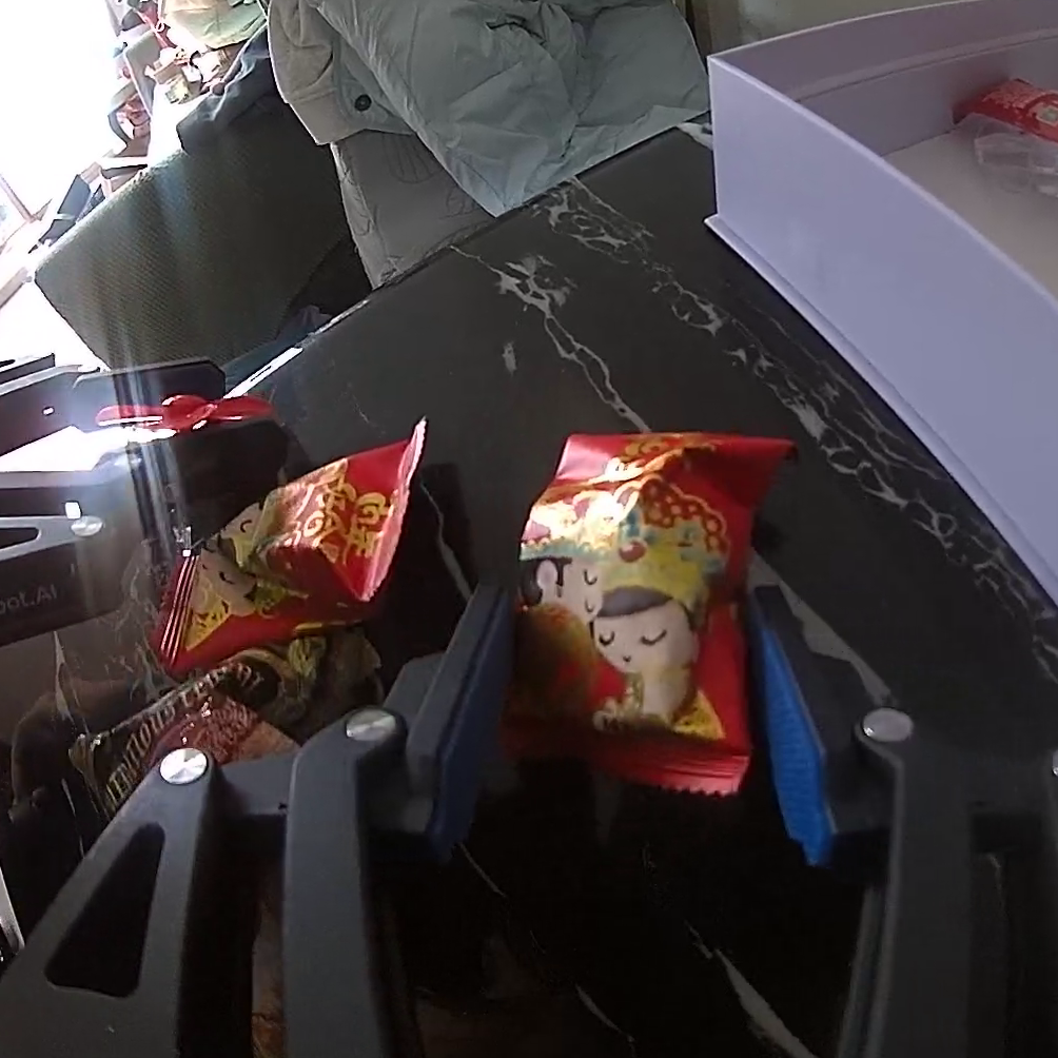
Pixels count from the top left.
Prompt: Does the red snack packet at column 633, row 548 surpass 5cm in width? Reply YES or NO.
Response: NO.

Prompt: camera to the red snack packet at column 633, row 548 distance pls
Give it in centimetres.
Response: 10.8cm.

